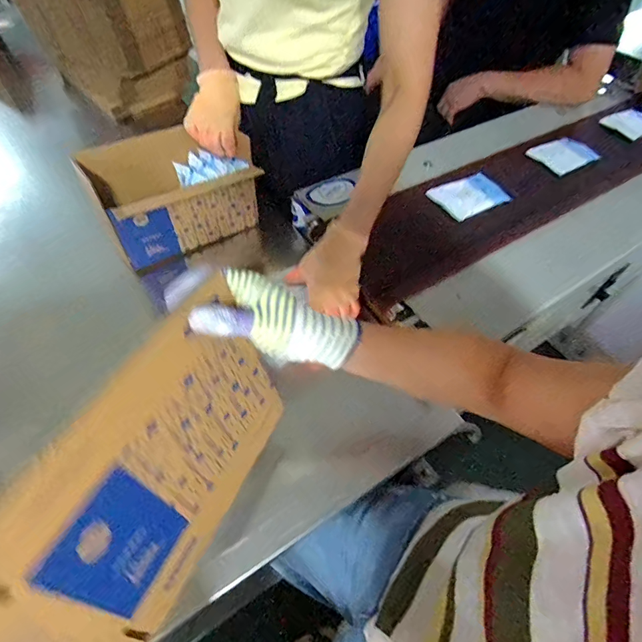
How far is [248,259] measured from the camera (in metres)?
0.813

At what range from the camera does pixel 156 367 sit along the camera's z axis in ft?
0.980

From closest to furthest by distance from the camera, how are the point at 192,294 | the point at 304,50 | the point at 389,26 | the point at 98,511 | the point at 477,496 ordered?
the point at 98,511, the point at 192,294, the point at 389,26, the point at 477,496, the point at 304,50

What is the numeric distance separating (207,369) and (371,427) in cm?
40.2

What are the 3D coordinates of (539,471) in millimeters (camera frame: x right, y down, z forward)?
(288, 199, 526)

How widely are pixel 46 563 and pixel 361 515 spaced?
43.1 centimetres

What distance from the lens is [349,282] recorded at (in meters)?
0.565

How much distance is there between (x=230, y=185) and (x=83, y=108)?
2.635ft

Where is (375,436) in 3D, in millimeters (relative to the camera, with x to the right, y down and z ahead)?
(91, 194, 670)

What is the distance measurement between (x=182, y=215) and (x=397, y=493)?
55.6cm

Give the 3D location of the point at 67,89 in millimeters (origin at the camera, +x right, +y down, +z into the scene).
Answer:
(-707, -646, 1115)

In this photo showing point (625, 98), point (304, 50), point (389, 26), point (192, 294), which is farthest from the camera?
point (625, 98)

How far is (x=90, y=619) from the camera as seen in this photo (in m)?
0.276

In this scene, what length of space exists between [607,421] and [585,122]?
105.7cm

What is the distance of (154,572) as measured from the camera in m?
0.324

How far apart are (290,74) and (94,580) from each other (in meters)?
0.693

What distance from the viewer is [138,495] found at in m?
0.294

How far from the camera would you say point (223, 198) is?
2.271 feet

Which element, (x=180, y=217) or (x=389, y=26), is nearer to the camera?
(x=389, y=26)

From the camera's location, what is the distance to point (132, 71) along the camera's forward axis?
0.929 meters

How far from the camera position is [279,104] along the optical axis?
673 mm

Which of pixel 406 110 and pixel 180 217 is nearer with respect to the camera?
pixel 406 110

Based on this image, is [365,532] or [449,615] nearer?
[449,615]
